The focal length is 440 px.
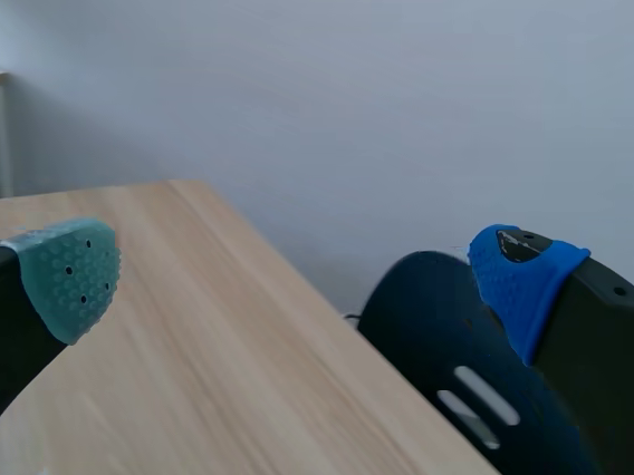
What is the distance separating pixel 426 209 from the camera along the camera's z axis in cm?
101.2

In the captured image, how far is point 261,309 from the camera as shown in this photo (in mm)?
584

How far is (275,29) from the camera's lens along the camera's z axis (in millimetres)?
881

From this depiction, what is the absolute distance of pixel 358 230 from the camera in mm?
1070

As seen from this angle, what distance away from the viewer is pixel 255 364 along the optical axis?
0.510 meters

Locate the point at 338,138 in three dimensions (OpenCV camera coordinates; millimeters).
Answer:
(49, -219, 965)

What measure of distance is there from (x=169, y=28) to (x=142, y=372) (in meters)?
0.769

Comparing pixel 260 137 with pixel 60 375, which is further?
pixel 260 137

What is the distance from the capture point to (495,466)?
610mm

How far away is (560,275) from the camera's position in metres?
0.084

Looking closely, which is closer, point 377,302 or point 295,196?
point 377,302

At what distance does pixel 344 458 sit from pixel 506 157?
2.401ft

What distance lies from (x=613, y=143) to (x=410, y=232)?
1.511ft

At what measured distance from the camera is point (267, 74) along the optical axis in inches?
36.61

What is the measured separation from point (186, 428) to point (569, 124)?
86.7 cm

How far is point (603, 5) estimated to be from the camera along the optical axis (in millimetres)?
733

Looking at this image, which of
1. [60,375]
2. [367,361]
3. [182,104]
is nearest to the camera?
[60,375]

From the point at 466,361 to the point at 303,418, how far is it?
0.302 meters

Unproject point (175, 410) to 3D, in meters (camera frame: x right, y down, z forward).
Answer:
(-0.139, 0.172, 0.440)

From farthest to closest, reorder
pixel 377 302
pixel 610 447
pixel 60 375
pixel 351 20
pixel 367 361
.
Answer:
pixel 351 20 > pixel 377 302 > pixel 367 361 > pixel 60 375 > pixel 610 447

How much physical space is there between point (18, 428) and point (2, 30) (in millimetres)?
1047

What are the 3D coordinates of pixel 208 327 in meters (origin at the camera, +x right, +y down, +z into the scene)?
(-0.132, 0.109, 0.539)

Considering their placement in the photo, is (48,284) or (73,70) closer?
(48,284)
